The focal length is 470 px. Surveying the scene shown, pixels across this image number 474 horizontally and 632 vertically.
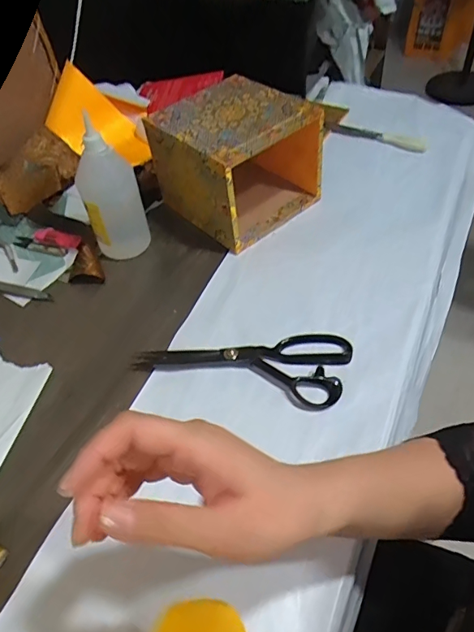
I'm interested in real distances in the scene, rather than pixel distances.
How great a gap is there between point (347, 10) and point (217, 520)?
168.7cm

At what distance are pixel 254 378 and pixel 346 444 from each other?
4.71 inches

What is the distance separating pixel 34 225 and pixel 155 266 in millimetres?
233

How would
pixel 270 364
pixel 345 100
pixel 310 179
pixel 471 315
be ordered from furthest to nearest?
pixel 471 315 > pixel 345 100 > pixel 310 179 > pixel 270 364

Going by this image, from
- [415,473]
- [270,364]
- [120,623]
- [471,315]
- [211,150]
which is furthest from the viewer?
[471,315]

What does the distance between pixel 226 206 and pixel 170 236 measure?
0.463ft

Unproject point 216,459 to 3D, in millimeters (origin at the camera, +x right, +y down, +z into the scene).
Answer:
(-11, 74, 242)

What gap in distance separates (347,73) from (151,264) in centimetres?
117.6

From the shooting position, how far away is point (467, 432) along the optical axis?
383 mm

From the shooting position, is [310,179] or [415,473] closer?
[415,473]

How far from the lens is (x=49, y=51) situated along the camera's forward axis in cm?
80.5

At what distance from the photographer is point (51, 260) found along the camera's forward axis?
2.232 ft

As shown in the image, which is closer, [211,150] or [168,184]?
[211,150]

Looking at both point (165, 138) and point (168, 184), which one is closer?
point (165, 138)

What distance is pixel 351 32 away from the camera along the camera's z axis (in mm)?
1445

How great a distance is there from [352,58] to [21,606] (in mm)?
1579

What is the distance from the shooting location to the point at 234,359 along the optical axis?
532 millimetres

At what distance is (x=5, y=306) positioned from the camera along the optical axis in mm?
632

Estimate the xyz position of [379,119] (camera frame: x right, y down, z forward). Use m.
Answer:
(0.287, -0.396, 0.937)

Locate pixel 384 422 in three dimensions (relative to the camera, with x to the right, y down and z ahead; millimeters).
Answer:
(155, 111, 489)

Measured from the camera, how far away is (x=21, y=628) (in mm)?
382

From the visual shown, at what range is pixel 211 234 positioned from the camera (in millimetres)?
684

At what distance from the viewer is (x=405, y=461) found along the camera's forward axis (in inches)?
13.46
